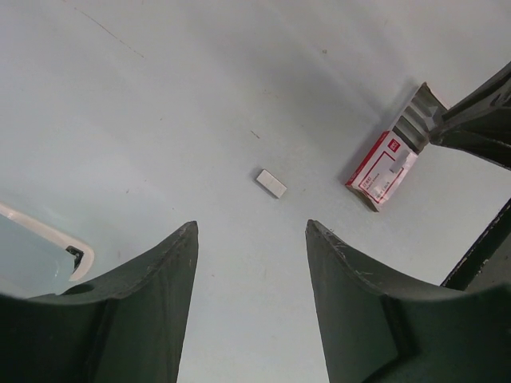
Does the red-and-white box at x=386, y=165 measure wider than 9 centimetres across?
Nope.
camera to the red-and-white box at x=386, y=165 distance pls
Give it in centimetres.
From the viewpoint of this photo, the red-and-white box at x=386, y=165 is 29.5 centimetres away.
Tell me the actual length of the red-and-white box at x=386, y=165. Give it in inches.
The physical length of the red-and-white box at x=386, y=165 comes to roughly 2.7 inches.
